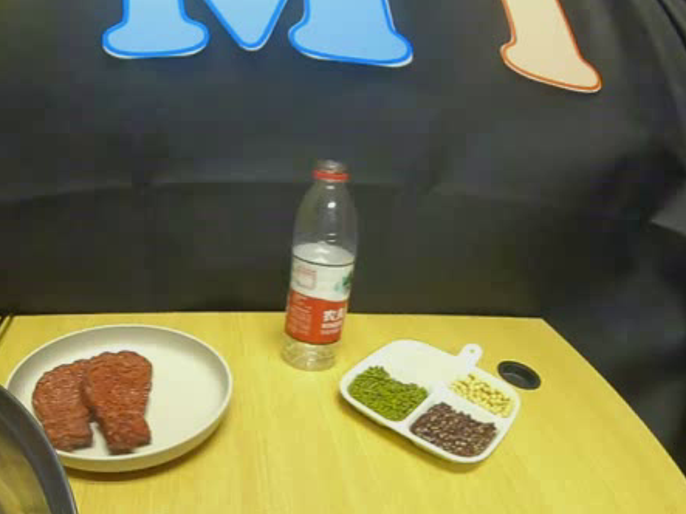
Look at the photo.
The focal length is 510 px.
[request] Quick sanity check: the surface at (95, 236) more than 100 cm out from the camera? Format: JSON
[reply] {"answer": false}
[request] Say the depth of the surface at (344, 372). [centimetres] Format: JSON
[reply] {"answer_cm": 50.6}
[request] What's the depth to the surface at (536, 327), in centimetres? Format: JSON
[reply] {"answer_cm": 69.6}
[request] What is the true 3D distance from the surface at (186, 45) to the surface at (536, 327), in centimetres? Format: JSON
[reply] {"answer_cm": 60.4}
[request] How far away does the surface at (487, 234) sit from the point where this was shot, in centimetres? Format: JSON
[reply] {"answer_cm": 65.7}
[request] closer one? the surface at (544, 449) / the surface at (186, 45)
Format: JSON
[reply] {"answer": "surface at (544, 449)"}
